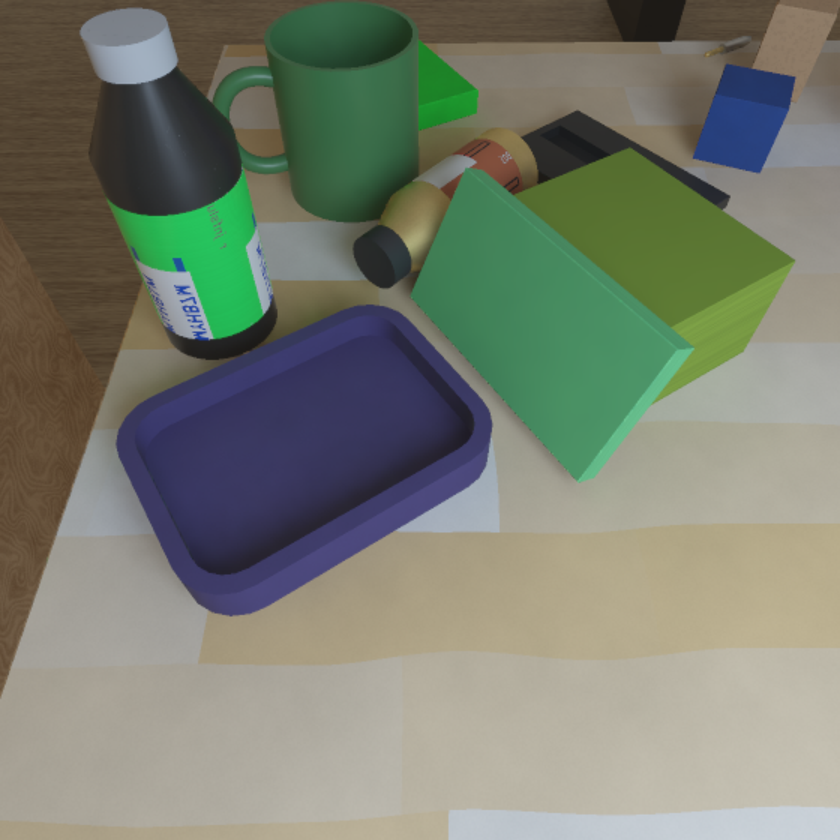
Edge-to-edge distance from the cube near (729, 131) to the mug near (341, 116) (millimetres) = 183
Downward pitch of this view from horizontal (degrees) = 54
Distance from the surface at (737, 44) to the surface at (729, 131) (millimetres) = 165
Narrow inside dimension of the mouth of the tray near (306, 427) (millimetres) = 91
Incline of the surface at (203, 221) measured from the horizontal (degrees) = 90
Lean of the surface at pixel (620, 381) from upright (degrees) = 26
